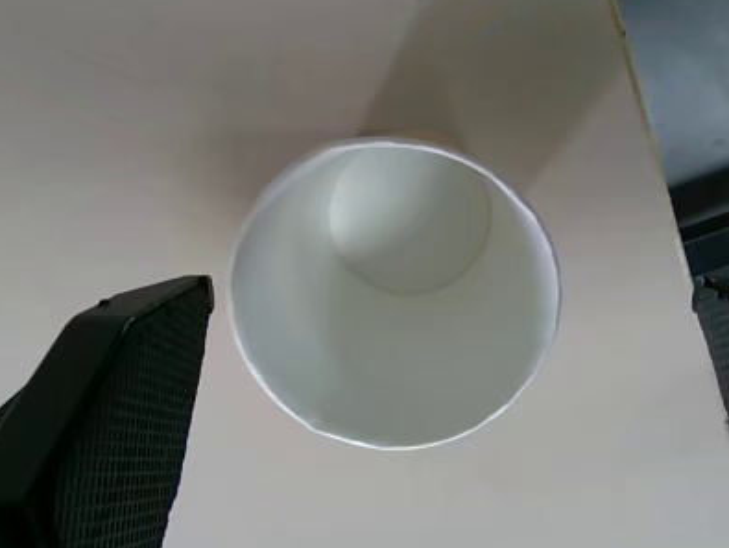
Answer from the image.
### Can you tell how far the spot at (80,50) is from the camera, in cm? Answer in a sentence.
The spot at (80,50) lies at roughly 24.4 centimetres from the camera.

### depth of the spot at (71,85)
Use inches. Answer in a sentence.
The z-distance from the camera to the spot at (71,85) is 9.8 inches.

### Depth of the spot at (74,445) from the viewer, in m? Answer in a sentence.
The spot at (74,445) appears at a camera distance of 0.063 metres.

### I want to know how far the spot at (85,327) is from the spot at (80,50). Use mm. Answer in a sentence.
distance from the spot at (85,327) to the spot at (80,50) is roughly 197 millimetres

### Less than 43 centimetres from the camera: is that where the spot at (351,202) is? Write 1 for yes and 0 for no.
1

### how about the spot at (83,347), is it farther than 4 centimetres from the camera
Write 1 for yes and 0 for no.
1

